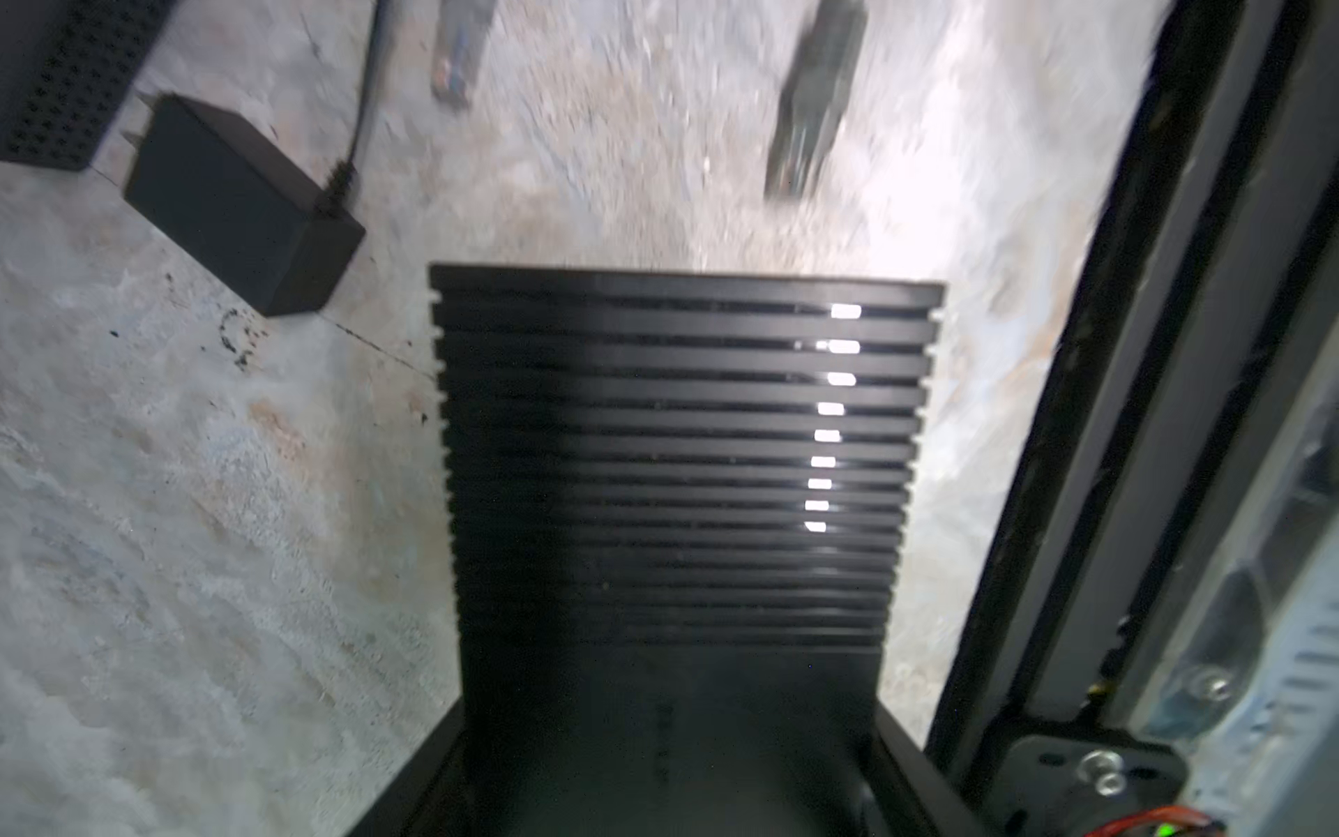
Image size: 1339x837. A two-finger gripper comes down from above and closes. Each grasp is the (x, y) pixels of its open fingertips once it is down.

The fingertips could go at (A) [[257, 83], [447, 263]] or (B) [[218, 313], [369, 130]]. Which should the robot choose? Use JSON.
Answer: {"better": "B", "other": "slips"}

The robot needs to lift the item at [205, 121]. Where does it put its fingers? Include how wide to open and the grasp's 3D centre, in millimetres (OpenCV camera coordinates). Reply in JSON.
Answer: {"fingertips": [[210, 291], [317, 106]], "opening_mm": 73, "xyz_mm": [-130, -69, 152]}

